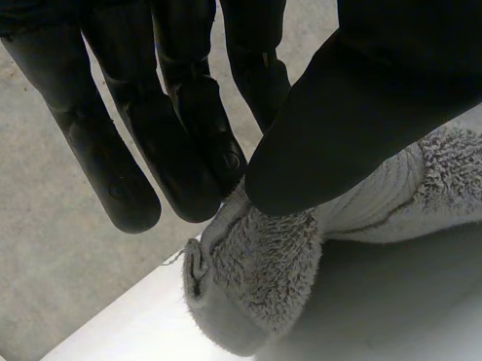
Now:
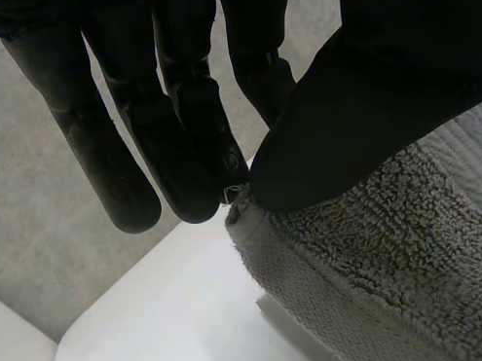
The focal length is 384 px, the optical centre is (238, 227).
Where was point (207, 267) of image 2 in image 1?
[152, 320]
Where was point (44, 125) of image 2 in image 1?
[35, 185]
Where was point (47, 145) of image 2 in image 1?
[35, 202]
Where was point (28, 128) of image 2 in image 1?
[21, 188]
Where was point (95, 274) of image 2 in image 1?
[66, 316]
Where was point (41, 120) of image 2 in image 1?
[33, 181]
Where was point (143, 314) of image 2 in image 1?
[95, 357]
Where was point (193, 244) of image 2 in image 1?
[149, 298]
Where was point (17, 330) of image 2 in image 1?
out of view
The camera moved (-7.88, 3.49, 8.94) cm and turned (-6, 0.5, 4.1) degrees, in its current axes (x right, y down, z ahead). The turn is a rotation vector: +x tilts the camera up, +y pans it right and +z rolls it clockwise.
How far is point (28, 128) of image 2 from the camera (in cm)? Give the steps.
Same point in image 1: (21, 188)
Lens distortion: small
With the camera's turn undone = (21, 188) rotated by (6, -0.5, -4.1) degrees = (10, 163)
Parallax in y = 163 - 128 = 35 px
Pixels from centre = 163 - 227 = -64 px
Depth = (focal length · move down - pixels from centre · move ahead) / parallax = (384 · 3.49 - (-64) · 8.94) / 35 = (1340.16 - (-572.16)) / 35 = 1912.32 / 35 = 54.6 cm
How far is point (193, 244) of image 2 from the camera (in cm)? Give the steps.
Same point in image 1: (149, 298)
Lens distortion: small
With the camera's turn undone = (149, 298) rotated by (6, -0.5, -4.1) degrees = (151, 263)
Parallax in x = 151 - 193 = -42 px
Pixels from centre = 151 - 238 = -87 px
Depth = (focal length · move right - pixels from centre · move ahead) / parallax = (384 · (-7.88) - (-87) · 8.94) / (-42) = (-3025.92 - (-777.78)) / (-42) = -2248.14 / (-42) = 53.5 cm
